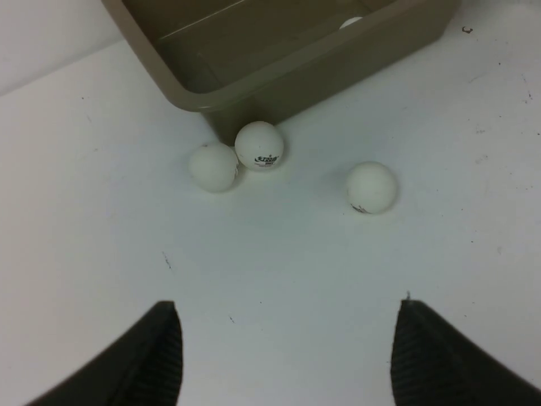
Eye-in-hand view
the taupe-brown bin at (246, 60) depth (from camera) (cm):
49.6
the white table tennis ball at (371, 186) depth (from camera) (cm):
37.0
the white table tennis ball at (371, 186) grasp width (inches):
1.5
